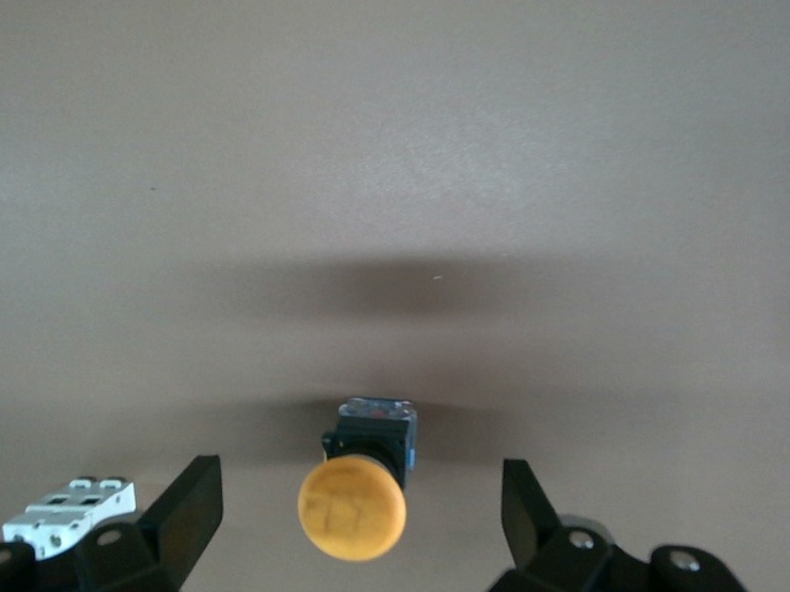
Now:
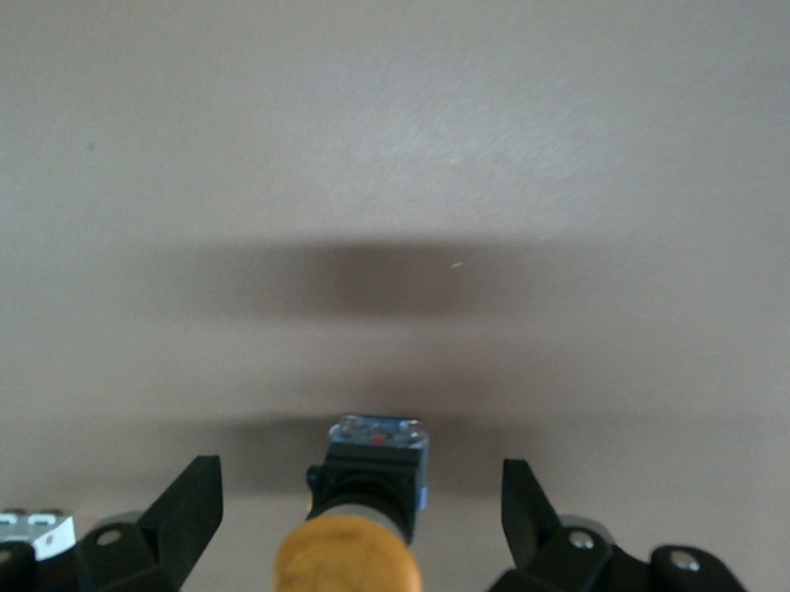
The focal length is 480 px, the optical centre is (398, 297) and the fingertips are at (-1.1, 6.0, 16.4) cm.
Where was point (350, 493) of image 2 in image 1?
[355, 447]
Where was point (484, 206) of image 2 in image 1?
[458, 231]
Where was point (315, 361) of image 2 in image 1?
[328, 355]
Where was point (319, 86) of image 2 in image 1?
[328, 141]
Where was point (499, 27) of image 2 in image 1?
[467, 94]
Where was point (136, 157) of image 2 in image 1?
[187, 196]
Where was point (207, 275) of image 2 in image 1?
[242, 288]
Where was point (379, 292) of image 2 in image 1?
[377, 300]
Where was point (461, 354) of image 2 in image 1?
[443, 347]
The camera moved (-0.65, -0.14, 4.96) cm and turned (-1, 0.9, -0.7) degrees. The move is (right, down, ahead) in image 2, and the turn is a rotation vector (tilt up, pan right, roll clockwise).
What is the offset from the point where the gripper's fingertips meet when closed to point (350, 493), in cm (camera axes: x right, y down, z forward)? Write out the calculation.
In image 1: (355, 447)
Lens distortion: small
Corrected for the turn = (355, 447) rotated by (1, -0.9, 0.7) degrees = (346, 437)
Disparity in y = 437 - 493 = -56 px
Pixels from centre = 437 - 297 = 140 px
Depth = (focal length * move down - pixels from centre * move ahead) / disparity = (480 * (-0.14) - 140 * 4.96) / (-56) = (-67.2 - 694.4) / (-56) = -761.6 / (-56) = 13.6 cm
Right of the camera = (x - centre x) * depth / focal length = (350 - 398) * 13.6 / 480 = -1.4 cm
Down from the camera = (y - centre y) * depth / focal length = (493 - 297) * 13.6 / 480 = 5.6 cm
Offset = (right, down, depth) - fingertips = (-1.4, 5.6, 13.6) - (-1.1, 6.0, 16.4) = (-0.3, -0.4, -2.8) cm
Would closing now pinch that exact spot? maybe
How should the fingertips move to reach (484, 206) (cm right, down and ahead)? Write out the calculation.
In image 1: (458, 231)
Lens distortion: small
Corrected for the turn = (458, 231) rotated by (1, -0.9, 0.7) degrees = (451, 223)
Disparity in x = 451 - 484 = -33 px
Pixels from centre = 451 - 398 = 53 px
Depth = (focal length * move right - pixels from centre * move ahead) / disparity = (480 * (-0.65) - 53 * 4.96) / (-33) = (-312 - 262.88) / (-33) = -574.88 / (-33) = 17.4 cm
Right of the camera = (x - centre x) * depth / focal length = (484 - 398) * 17.4 / 480 = 3.1 cm
Down from the camera = (y - centre y) * depth / focal length = (206 - 297) * 17.4 / 480 = -3.3 cm
Offset = (right, down, depth) - fingertips = (3.1, -3.3, 17.4) - (-1.1, 6.0, 16.4) = (4.2, -9.3, 1.0) cm
Would closing now pinch that exact spot? no
